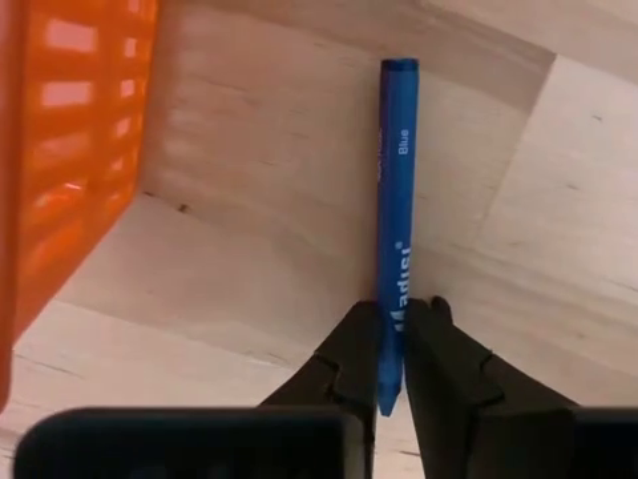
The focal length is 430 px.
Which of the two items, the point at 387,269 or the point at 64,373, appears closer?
the point at 387,269

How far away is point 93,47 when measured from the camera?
0.067 m

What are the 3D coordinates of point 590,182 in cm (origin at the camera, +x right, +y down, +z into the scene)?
(6.2, -1.3, 9.4)

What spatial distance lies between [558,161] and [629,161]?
0.054 feet

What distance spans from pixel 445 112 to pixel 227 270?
62 mm

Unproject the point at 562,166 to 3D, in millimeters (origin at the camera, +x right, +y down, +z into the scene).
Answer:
(55, -16, 93)

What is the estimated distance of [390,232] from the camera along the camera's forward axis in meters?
0.088

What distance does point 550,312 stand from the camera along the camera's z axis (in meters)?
0.103

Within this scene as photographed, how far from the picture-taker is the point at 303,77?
9.1 centimetres

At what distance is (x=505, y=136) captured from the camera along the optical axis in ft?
0.302

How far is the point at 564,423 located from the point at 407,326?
55mm

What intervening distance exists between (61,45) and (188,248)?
5.3 centimetres

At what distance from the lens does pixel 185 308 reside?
109 mm

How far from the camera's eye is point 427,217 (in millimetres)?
99

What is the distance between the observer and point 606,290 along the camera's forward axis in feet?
0.332

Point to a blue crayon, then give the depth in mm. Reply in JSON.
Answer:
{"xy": [395, 173], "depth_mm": 84}

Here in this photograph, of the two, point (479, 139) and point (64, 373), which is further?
point (64, 373)

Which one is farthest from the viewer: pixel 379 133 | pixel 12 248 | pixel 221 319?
pixel 221 319
